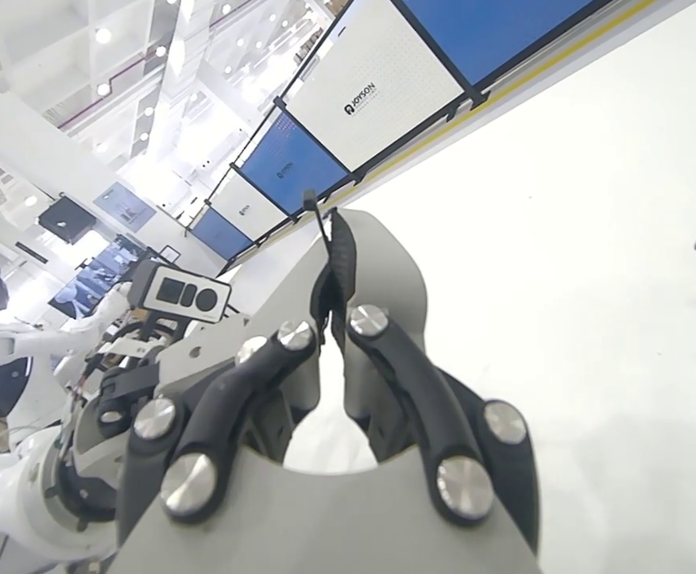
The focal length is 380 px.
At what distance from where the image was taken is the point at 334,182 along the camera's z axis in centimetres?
340.1

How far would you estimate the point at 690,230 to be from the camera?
212mm

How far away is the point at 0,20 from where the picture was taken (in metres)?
4.622

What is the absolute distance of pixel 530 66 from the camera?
77.51 inches

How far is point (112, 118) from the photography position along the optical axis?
6121 millimetres

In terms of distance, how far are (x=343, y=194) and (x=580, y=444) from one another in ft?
10.701

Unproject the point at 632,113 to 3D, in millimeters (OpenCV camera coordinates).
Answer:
(249, -155, 301)

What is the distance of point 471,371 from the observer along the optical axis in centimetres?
27.0

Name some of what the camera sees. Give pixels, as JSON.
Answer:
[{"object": "zip tie", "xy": [311, 209]}]

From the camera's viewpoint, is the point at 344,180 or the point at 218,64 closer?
the point at 344,180

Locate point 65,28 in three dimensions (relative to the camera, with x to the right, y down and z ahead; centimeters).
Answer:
(-467.3, -429.1, 518.8)

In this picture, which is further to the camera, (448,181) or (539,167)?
(448,181)

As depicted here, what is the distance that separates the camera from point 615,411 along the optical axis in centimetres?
18.9

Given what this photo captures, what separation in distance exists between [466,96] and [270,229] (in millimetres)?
2810

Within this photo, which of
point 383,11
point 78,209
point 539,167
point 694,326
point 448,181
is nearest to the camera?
point 694,326

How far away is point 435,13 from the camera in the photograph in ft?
6.391

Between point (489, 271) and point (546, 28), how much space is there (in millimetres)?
2301

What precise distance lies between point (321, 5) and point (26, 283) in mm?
7483
